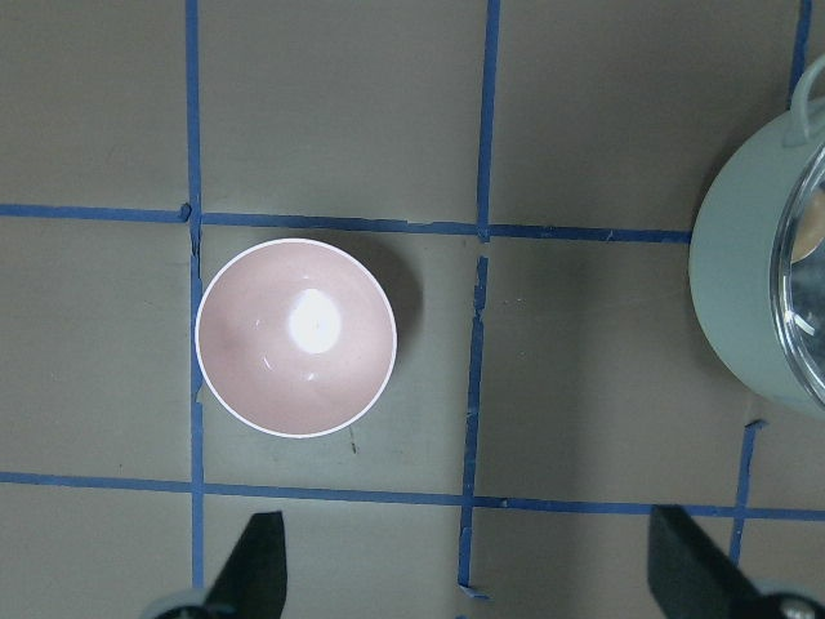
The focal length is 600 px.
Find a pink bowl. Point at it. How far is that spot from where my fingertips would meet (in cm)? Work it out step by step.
Where the fingertips would meet: at (462, 525), depth ≈ 16.0 cm
Pink bowl: at (297, 338), depth ≈ 50.7 cm
Forward = object depth − fingertip depth = 50.7 − 16.0 = 34.7 cm
Right of the fingertips ≈ -11.5 cm
Down from the fingertips ≈ -3.3 cm
Total distance = √(forward² + right² + down²) = √(34.7² + (-11.5)² + (-3.3)²) = 36.7 cm
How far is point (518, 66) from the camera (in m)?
0.47
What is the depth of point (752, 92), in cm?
47.4
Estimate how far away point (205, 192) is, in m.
0.50
